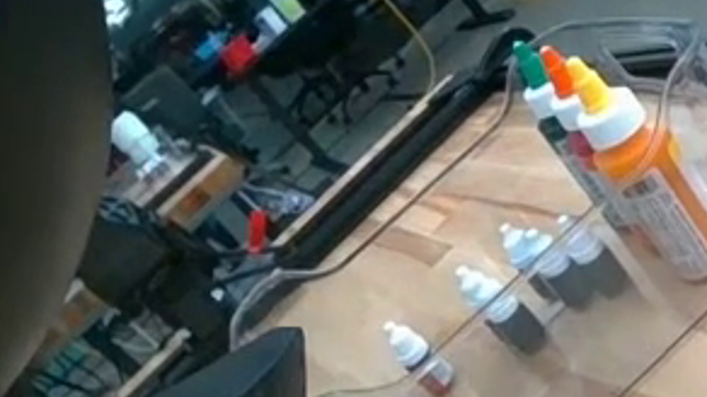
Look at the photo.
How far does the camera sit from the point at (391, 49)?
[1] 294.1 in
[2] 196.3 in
2
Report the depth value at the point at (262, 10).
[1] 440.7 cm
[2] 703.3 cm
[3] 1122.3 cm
1
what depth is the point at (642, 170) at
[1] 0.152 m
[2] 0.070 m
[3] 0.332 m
3
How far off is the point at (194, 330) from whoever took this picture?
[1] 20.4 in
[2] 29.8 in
2
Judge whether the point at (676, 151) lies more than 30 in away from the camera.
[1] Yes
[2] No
2
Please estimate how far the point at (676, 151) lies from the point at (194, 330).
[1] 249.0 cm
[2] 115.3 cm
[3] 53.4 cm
3
